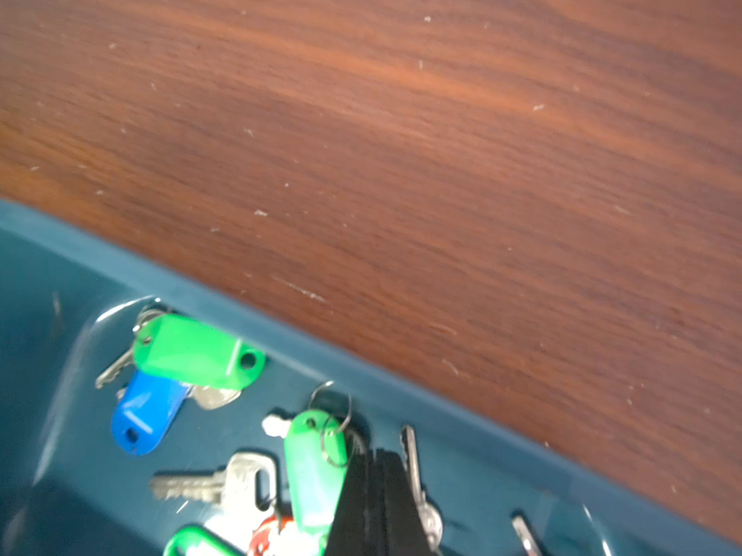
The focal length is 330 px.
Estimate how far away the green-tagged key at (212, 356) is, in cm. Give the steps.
Physical size ≈ 5.0 cm
Opposite edges: (136, 338), (263, 368)
Size in pixels = √((263 - 136)² + (368 - 338)²) = 130 px
Depth = focal length · physical size / size in pixels = 330 · 5.0 / 130 = 12.7 cm
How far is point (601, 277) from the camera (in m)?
0.123
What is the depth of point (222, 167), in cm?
14.2
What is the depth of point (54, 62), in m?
0.155
